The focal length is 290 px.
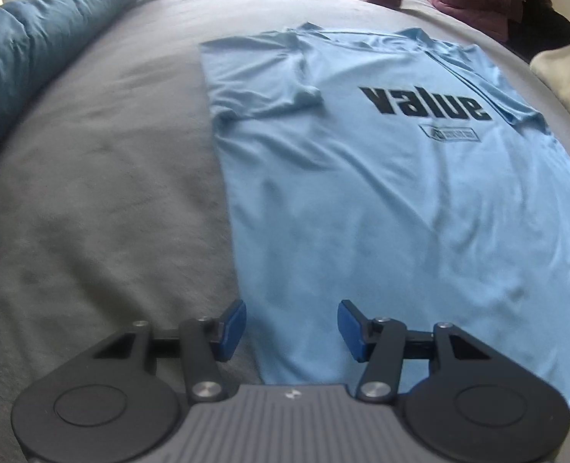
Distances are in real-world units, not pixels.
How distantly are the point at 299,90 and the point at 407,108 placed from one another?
116mm

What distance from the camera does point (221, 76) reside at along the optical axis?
0.281 meters

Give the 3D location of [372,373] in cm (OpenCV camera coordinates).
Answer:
(2.3, 3.7, 6.5)

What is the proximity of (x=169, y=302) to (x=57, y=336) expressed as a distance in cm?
10.5

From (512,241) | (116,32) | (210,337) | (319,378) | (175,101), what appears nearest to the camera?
(210,337)

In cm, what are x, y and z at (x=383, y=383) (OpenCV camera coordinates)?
(2.4, 3.8, 6.1)

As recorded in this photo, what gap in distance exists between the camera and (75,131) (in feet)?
0.840

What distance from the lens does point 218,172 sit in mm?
223

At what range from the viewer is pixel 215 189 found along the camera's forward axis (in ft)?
0.709

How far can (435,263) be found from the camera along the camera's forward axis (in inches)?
7.24

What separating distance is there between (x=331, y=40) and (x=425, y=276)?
0.345 m

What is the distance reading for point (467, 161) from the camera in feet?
0.765

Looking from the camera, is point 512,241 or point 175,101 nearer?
point 512,241

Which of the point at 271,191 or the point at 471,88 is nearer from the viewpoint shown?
the point at 271,191

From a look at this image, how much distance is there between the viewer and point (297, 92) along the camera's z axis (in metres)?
0.258

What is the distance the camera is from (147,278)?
18.1 centimetres

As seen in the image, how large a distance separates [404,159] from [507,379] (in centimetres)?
21.0

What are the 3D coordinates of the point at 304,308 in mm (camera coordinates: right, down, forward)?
(12, 47, 171)

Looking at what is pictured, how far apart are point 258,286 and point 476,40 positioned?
789 mm

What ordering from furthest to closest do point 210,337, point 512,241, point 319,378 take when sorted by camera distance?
1. point 512,241
2. point 319,378
3. point 210,337

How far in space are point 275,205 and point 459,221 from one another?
148mm

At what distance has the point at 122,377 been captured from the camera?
60 millimetres

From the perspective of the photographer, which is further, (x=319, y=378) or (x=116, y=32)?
(x=116, y=32)
